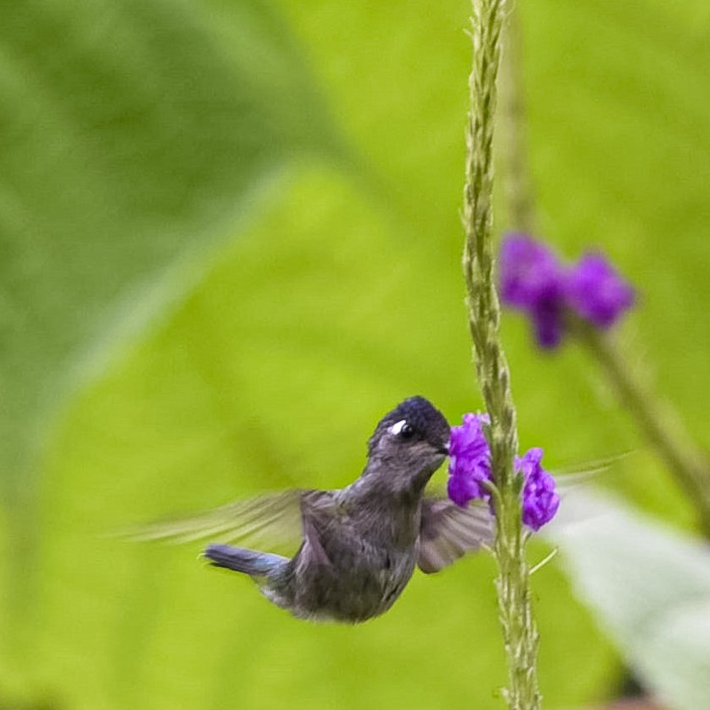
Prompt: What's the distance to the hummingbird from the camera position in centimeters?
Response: About 43.9 cm.

